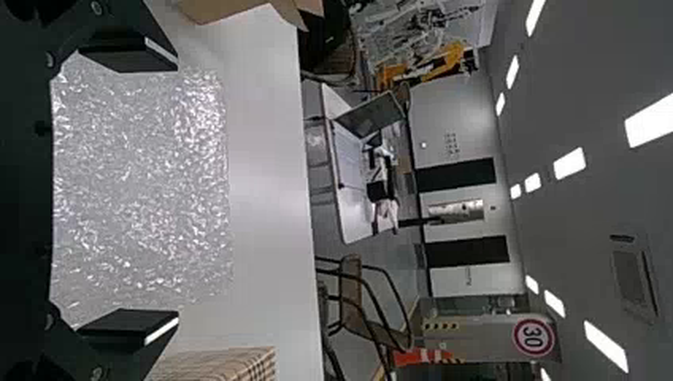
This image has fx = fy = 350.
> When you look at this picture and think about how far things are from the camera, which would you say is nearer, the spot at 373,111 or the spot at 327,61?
the spot at 373,111
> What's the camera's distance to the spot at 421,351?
443 cm
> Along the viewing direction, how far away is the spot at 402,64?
625 cm
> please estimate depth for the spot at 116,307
27 cm
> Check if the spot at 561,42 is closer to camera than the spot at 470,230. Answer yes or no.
yes
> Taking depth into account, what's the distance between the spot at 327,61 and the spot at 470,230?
794 cm
